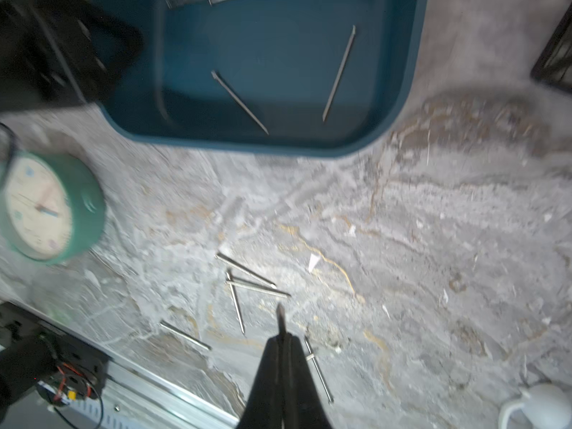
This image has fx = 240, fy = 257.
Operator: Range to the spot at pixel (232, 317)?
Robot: roughly 28.2 cm
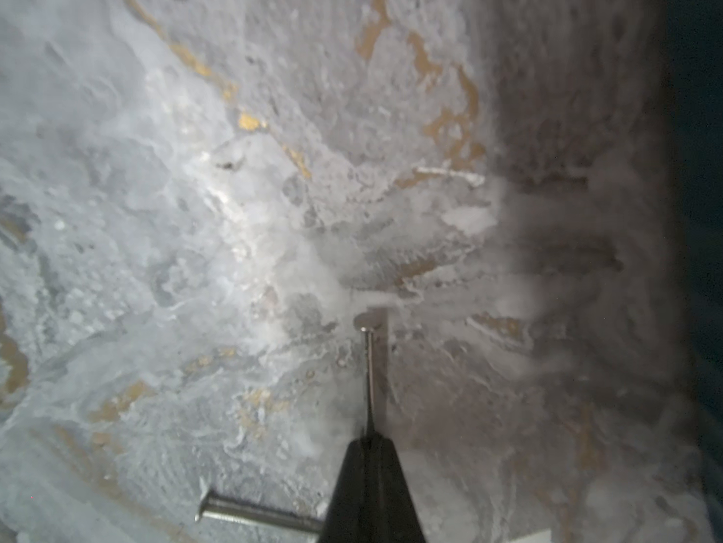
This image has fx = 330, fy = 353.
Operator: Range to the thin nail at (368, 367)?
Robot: roughly 8.8 cm
